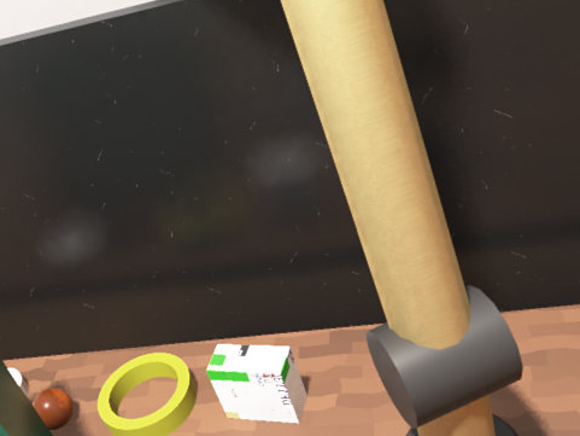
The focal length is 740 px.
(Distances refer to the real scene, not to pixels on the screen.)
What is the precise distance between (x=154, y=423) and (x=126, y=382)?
0.282ft

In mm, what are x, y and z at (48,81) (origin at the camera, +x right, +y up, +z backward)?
(-240, 136, -717)

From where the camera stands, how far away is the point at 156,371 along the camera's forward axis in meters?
0.786

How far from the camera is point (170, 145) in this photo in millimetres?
749

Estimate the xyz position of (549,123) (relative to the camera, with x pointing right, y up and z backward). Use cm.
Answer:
(23.6, 8.6, -69.6)

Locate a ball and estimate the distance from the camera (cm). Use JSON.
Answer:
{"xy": [53, 407], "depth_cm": 74.0}

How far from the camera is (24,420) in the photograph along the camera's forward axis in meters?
0.604

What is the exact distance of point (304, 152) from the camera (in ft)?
2.425

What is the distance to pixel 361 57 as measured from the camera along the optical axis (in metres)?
0.423

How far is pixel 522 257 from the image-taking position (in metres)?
0.791

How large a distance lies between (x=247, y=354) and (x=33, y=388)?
0.298 meters

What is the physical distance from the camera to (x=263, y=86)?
0.699 m

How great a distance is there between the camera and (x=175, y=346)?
82.4 centimetres

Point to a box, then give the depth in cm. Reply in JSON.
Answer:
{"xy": [257, 383], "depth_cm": 67.4}
